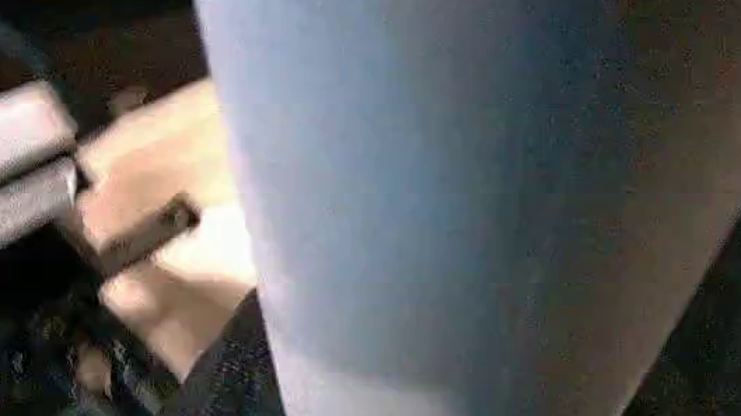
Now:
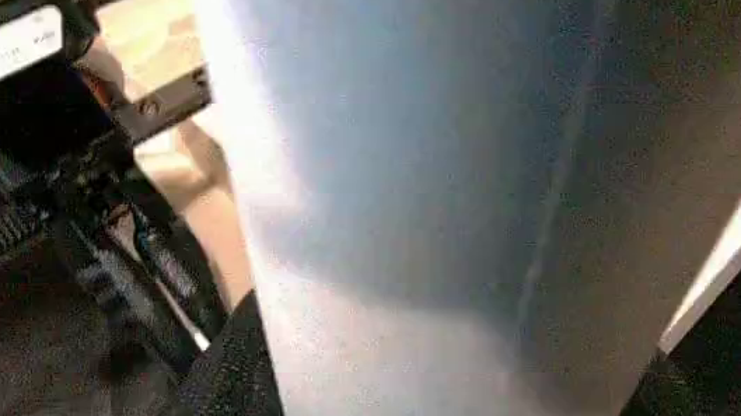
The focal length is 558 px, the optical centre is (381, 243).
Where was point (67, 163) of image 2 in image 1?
[46, 308]
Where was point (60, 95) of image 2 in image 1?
[42, 244]
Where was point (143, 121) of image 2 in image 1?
[115, 261]
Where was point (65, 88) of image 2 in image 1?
[46, 237]
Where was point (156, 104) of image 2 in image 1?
[126, 245]
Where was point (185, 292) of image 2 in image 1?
out of view
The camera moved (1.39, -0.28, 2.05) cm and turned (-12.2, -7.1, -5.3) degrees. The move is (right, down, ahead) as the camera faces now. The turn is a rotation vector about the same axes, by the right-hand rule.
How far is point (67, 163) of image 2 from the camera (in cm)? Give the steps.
In image 1: (46, 308)
Lens distortion: small
Corrected for the turn = (46, 308) rotated by (12.2, 7.1, 5.3) degrees = (134, 162)
Disparity in x = 134 - 67 = 67 px
Pixels from centre = 134 - 381 = -247 px
Depth = (focal length × move right - pixels from centre × move ahead) / disparity = (558 × 1.39 - (-247) × 2.05) / 67 = (775.62 - (-506.35)) / 67 = 1281.97 / 67 = 19.1 cm
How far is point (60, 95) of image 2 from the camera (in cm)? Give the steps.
In image 1: (42, 244)
Lens distortion: small
Corrected for the turn = (42, 244) rotated by (12.2, 7.1, 5.3) degrees = (129, 100)
Disparity in x = 129 - 60 = 69 px
Pixels from centre = 129 - 381 = -252 px
Depth = (focal length × move right - pixels from centre × move ahead) / disparity = (558 × 1.39 - (-252) × 2.05) / 69 = (775.62 - (-516.6)) / 69 = 1292.22 / 69 = 18.7 cm
